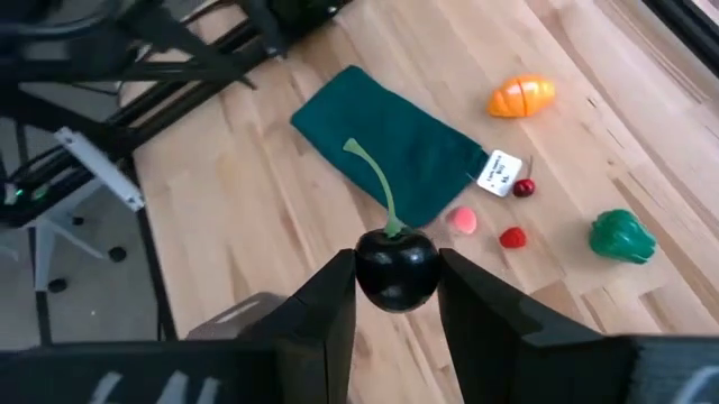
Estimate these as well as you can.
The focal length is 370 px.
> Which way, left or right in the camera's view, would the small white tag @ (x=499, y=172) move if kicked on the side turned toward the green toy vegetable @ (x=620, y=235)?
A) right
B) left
B
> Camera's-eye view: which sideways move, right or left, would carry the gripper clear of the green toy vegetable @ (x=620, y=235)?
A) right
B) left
B
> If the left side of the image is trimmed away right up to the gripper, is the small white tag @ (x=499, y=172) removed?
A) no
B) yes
A
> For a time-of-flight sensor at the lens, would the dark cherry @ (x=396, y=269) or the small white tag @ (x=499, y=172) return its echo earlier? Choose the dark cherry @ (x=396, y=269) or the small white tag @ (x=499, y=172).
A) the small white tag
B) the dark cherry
B
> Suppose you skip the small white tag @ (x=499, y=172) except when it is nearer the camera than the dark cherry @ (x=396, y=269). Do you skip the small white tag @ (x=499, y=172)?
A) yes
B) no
A
